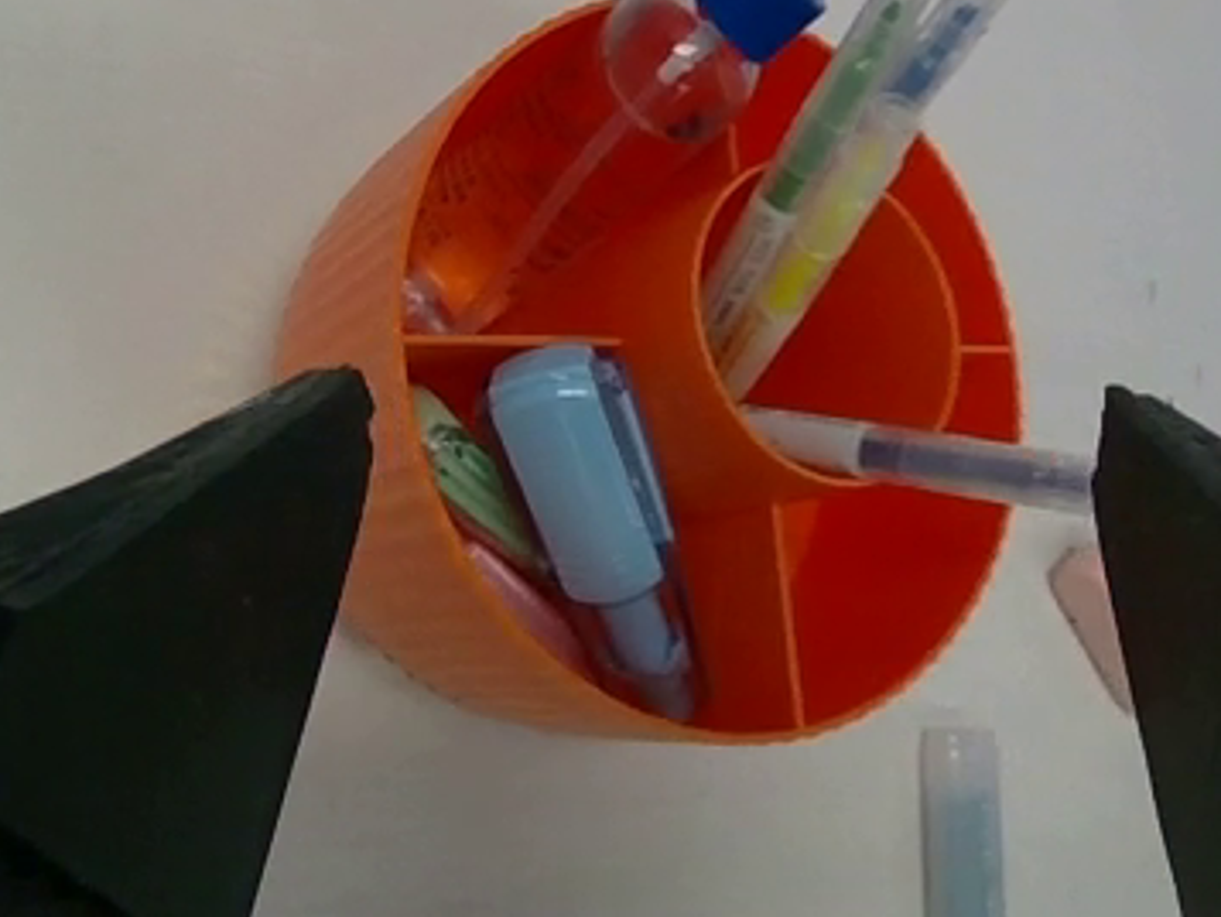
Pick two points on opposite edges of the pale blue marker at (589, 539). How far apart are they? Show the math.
Physical span ≈ 2.2 cm
Edge pixels: (548, 553), (665, 514)
Span in pixels = √((665 − 548)² + (553 − 514)²) = 123 px
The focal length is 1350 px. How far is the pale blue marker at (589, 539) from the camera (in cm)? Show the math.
Distance from the camera = focal length × physical span / span in pixels = 1350 × 2.2 / 123 = 24.1 cm
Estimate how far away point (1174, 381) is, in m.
0.499
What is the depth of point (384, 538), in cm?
23.5
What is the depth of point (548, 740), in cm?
31.5
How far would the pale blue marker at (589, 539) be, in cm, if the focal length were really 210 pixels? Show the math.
Distance from the camera = focal length × physical span / span in pixels = 210 × 2.2 / 123 = 3.8 cm
